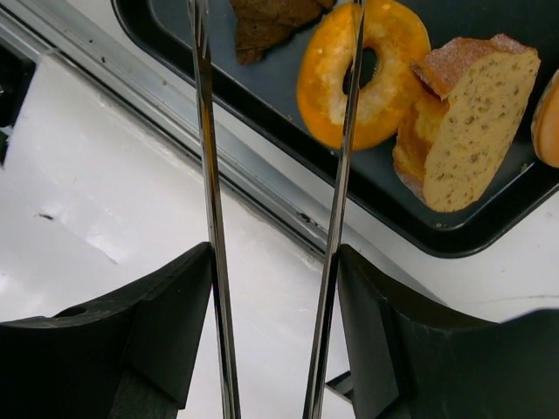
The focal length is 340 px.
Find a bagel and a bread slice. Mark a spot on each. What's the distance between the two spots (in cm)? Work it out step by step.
Bagel: pixel (395, 32), depth ~ 20.7 cm
Bread slice: pixel (457, 133), depth ~ 21.8 cm
Offset in the image plane ~ 7.3 cm
Depth offset = 21.8 - 20.7 = 1.1 cm
Distance = sqrt(offset in the image plane**2 + depth offset**2) = sqrt(7.3**2 + 1.1**2) = 7.4 cm
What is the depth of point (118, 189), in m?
0.315
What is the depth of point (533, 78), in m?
0.218
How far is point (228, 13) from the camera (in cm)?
24.4
